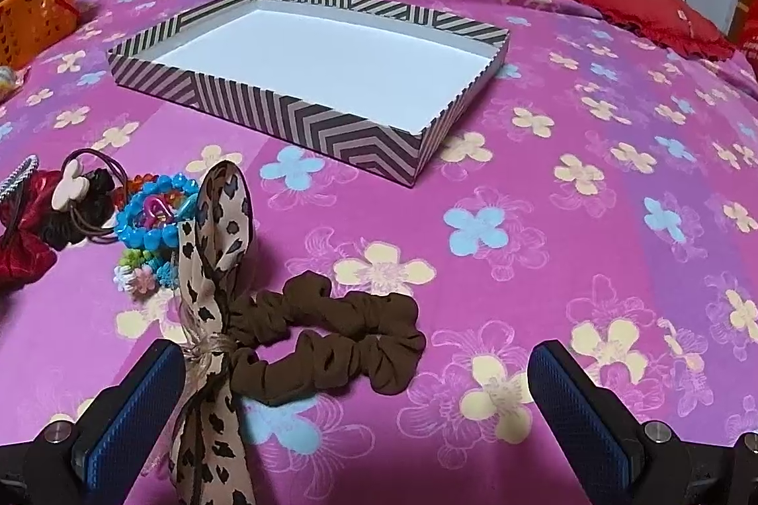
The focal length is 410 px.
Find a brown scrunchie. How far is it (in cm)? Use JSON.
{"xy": [374, 338], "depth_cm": 15.4}
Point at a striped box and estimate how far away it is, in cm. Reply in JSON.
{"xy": [385, 151], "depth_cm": 22.4}
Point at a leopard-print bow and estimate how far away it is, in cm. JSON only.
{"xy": [208, 467], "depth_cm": 10.3}
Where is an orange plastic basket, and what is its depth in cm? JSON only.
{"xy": [50, 16], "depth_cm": 46.3}
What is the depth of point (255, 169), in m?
0.248
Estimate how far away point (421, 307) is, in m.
0.180
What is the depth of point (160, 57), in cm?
37.8
